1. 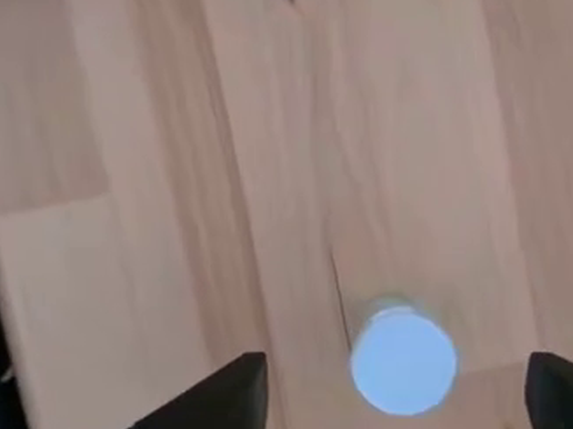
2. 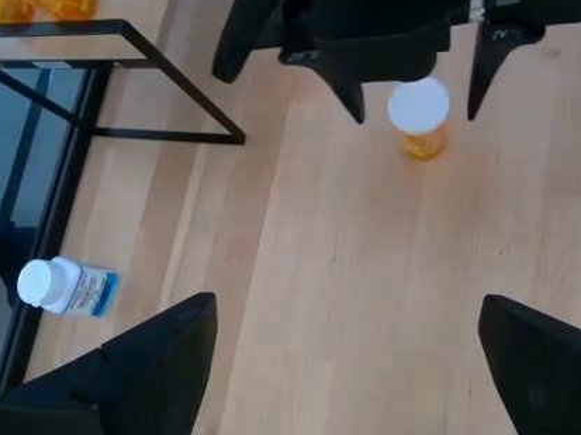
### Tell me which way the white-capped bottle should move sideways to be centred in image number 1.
left

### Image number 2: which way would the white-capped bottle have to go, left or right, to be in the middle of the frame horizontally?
right

